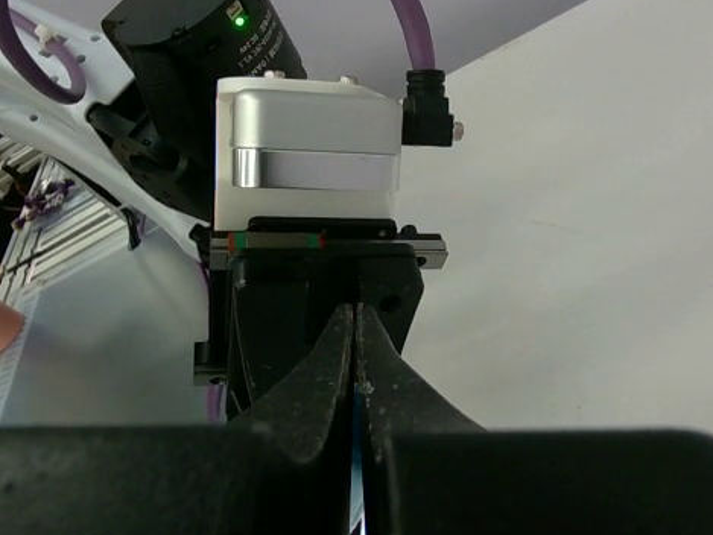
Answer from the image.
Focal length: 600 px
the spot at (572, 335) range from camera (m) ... 0.415
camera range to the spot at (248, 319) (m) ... 0.181
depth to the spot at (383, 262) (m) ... 0.187
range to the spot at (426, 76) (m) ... 0.156
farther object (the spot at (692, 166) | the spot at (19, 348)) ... spot at (19, 348)
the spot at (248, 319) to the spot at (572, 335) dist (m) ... 0.298
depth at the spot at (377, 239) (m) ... 0.199
